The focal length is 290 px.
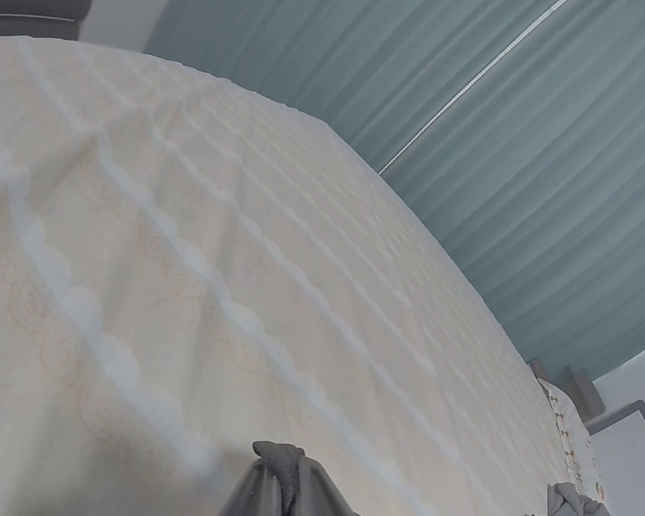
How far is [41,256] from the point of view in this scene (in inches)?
3.83

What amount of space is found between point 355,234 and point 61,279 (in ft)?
1.143

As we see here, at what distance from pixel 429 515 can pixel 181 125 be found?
16.73 inches

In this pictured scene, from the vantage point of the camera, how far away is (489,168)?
119.9cm

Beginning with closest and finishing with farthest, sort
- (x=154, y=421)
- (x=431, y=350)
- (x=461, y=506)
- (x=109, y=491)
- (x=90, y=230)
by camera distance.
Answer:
(x=109, y=491)
(x=154, y=421)
(x=90, y=230)
(x=461, y=506)
(x=431, y=350)

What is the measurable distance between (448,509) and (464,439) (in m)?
0.102

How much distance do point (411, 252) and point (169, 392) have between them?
566mm

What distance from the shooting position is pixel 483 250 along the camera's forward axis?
1305mm

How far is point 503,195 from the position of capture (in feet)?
3.975

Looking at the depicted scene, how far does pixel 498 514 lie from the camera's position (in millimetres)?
215

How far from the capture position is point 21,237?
0.094 m

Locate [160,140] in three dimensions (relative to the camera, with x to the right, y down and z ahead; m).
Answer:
(-0.143, -0.114, 0.235)

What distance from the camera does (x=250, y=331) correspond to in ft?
0.526

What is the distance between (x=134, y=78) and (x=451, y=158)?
1.250m

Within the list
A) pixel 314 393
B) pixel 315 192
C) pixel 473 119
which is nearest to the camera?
pixel 314 393

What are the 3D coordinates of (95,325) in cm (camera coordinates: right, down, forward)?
(-9.8, 2.6, 9.9)

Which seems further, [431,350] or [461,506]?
[431,350]

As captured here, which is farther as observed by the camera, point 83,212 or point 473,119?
point 473,119

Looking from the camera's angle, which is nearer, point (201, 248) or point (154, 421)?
point (154, 421)

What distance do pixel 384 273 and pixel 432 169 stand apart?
106.8cm

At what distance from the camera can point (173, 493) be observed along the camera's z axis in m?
0.075

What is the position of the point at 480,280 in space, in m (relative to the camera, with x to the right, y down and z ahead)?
(0.781, 0.086, 1.347)

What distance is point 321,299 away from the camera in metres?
0.236
